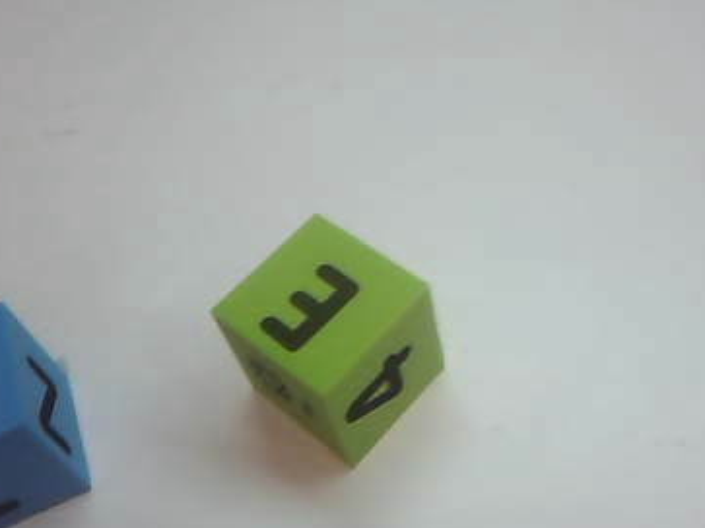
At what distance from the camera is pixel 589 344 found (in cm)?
30.9

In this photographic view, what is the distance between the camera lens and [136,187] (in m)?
0.396

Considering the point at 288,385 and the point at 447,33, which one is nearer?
the point at 288,385

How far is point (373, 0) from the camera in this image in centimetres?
45.1

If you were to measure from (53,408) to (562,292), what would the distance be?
0.597 feet

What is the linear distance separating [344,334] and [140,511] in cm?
9.6

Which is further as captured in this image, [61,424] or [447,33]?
[447,33]

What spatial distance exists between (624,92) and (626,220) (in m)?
0.074

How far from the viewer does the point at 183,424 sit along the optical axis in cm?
31.8

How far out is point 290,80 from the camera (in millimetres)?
423

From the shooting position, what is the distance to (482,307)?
1.070ft

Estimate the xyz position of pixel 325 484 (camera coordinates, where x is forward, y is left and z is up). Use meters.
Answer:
(0.295, 0.009, -0.073)

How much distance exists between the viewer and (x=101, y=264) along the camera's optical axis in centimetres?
37.1

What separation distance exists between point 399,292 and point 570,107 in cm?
15.5

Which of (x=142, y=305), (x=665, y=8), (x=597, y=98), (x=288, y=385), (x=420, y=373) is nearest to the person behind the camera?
(x=288, y=385)

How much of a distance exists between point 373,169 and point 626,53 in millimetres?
130

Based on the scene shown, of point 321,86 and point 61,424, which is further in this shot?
point 321,86

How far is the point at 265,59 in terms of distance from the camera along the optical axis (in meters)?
0.437

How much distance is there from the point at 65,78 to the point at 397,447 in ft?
0.883

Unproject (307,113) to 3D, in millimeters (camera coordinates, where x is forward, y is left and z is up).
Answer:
(408, 20, 69)

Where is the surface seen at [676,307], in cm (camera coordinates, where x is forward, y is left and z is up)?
(31.2, -11.7, -1.6)

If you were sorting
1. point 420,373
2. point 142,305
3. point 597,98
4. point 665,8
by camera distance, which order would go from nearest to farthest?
point 420,373 → point 142,305 → point 597,98 → point 665,8

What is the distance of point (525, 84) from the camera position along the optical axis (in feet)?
1.296
